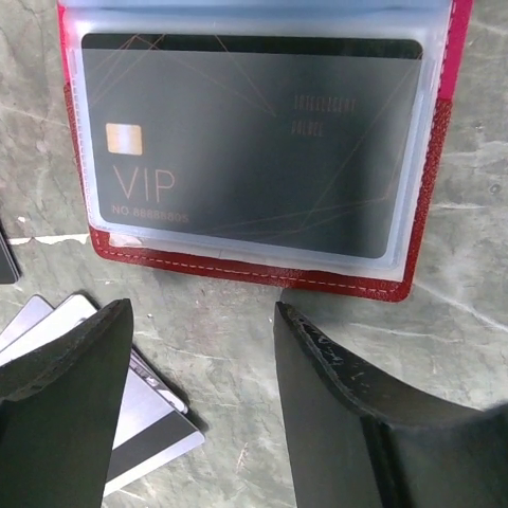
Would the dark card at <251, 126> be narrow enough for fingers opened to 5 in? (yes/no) Yes
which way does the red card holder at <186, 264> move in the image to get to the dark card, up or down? Up
